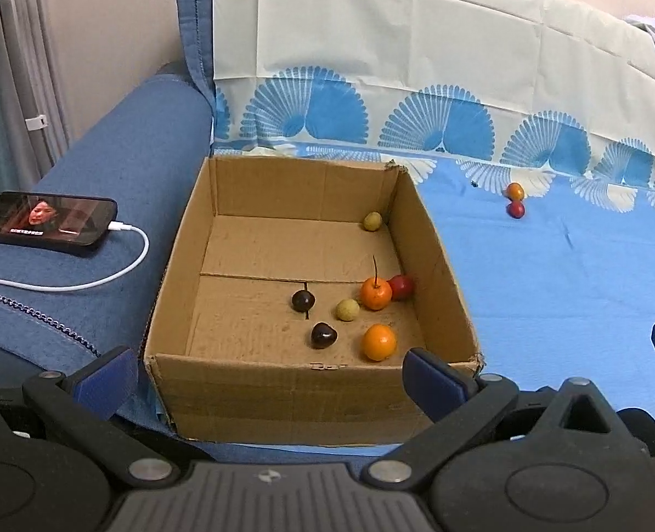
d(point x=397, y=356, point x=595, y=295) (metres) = 0.405
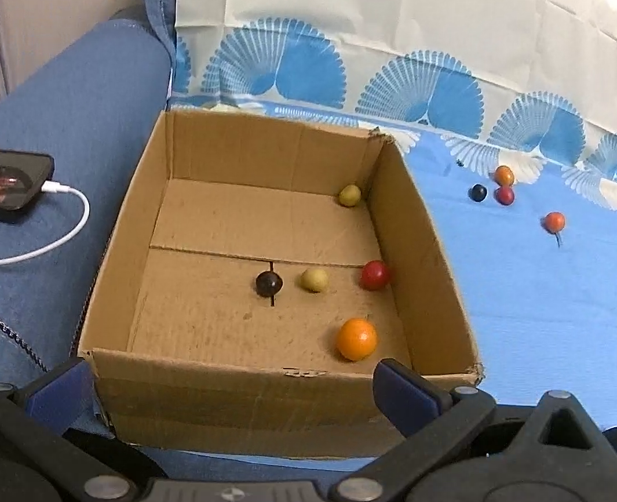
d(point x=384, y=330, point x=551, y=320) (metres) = 0.278
